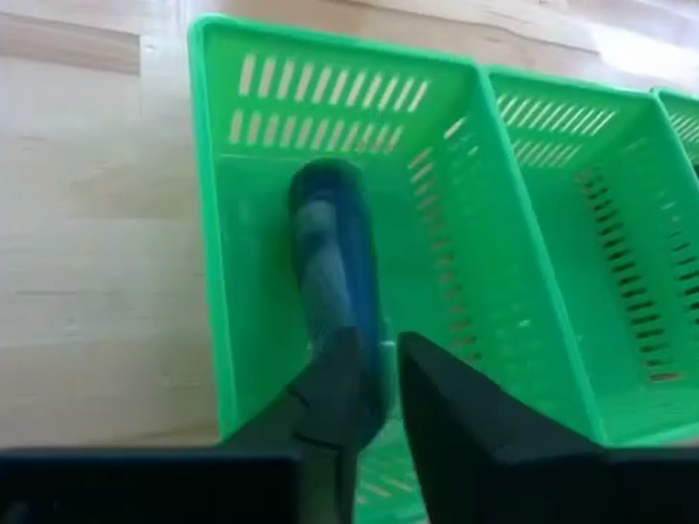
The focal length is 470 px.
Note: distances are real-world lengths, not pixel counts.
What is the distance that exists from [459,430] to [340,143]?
0.161m

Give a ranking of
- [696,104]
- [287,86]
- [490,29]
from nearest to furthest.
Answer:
[287,86]
[696,104]
[490,29]

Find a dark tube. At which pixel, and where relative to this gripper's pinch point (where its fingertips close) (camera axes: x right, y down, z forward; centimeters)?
(337,277), offset (-1.1, -1.6, 3.5)

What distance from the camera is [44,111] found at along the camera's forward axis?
0.168 meters

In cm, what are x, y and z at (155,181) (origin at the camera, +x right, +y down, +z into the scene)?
(-7.5, -3.1, 18.0)

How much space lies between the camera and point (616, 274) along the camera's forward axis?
25.5 centimetres

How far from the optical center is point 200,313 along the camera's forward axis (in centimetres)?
17.2

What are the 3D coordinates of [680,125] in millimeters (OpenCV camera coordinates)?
(187, -77, 270)

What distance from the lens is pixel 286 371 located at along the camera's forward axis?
176 millimetres

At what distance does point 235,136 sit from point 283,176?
0.089 feet

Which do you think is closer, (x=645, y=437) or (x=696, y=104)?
(x=645, y=437)

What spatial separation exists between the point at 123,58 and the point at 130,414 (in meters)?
0.139

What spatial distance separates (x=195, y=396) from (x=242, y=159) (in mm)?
98

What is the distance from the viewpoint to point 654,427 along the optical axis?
175mm

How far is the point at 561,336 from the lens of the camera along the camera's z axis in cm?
15.7

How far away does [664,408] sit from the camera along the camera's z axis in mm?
198

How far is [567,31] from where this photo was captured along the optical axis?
378 mm

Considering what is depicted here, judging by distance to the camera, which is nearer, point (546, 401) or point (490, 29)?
point (546, 401)
